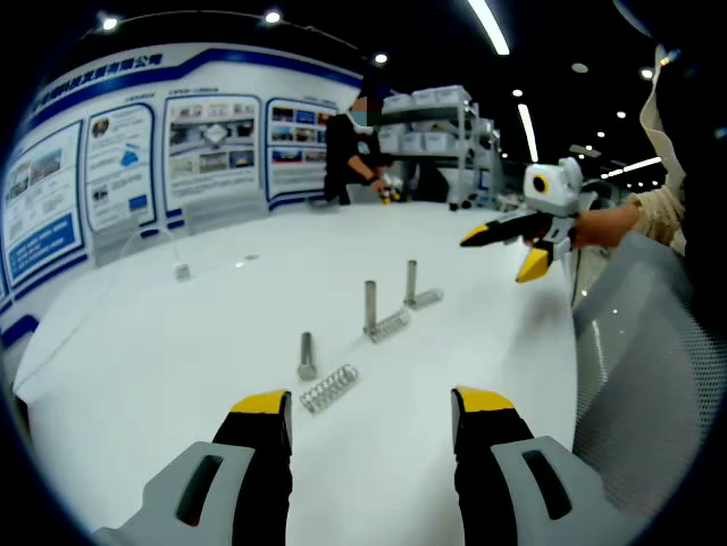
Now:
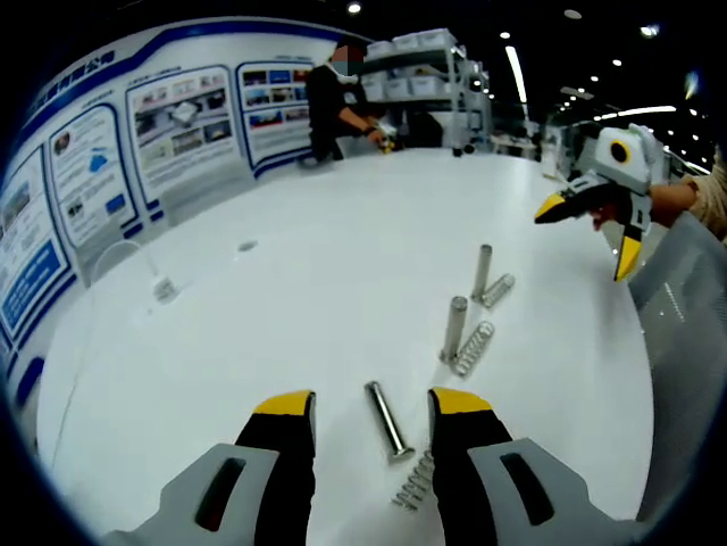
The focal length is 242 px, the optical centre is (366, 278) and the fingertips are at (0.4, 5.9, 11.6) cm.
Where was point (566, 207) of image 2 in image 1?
[491, 234]
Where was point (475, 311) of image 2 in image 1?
[402, 309]
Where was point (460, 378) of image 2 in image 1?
[373, 343]
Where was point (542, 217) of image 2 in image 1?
[467, 242]
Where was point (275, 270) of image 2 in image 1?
[271, 273]
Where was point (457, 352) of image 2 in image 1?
[375, 326]
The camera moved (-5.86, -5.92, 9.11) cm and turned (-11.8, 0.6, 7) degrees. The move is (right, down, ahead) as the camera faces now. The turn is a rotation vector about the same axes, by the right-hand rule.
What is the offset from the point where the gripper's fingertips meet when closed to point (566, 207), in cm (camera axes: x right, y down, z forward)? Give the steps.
Match in image 1: (491, 234)
Lens distortion: too large to triangulate
Estimated depth ≈ 18.6 cm
Right of the camera ≈ 21.5 cm
Down from the camera ≈ -7.6 cm
Offset = (right, down, depth) - fingertips = (21.5, -7.6, 18.6) - (0.4, 5.9, 11.6) = (21.1, -13.5, 7.0) cm
Between the fingers? no
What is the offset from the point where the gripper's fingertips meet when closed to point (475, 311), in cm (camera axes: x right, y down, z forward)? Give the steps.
Match in image 1: (402, 309)
Lens distortion: too large to triangulate
Estimated depth ≈ 21.0 cm
Right of the camera ≈ 10.2 cm
Down from the camera ≈ 3.1 cm
Offset = (right, down, depth) - fingertips = (10.2, 3.1, 21.0) - (0.4, 5.9, 11.6) = (9.8, -2.8, 9.4) cm
Between the fingers? no
